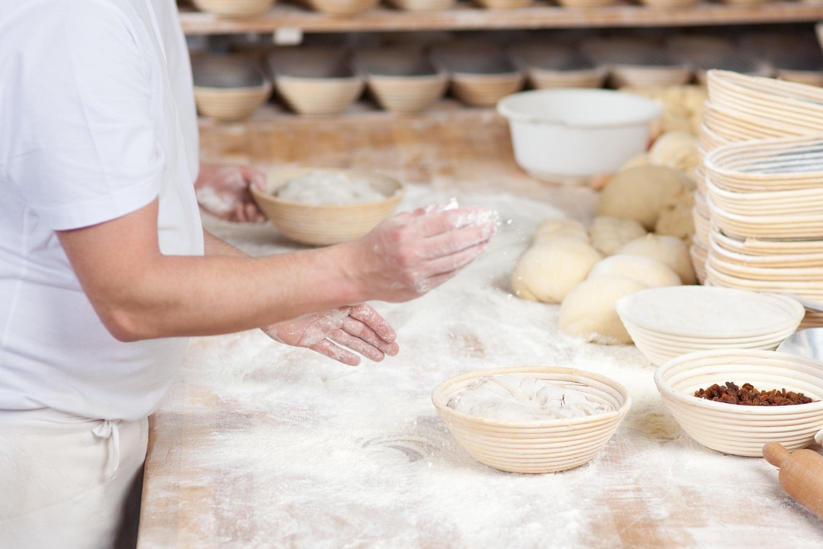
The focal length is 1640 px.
The wicker proofing basket located at (537, 433) appears at a camera distance of 178 cm.
From where the picture was taken, the raw bread dough located at (524, 401) is about 187 cm away.
The 3D distance between the round banneton basket located at (753, 418) and the raw bread dough located at (524, 401) comes to 26 cm.
The range from the camera to the round banneton basket located at (753, 418) is 184 cm.
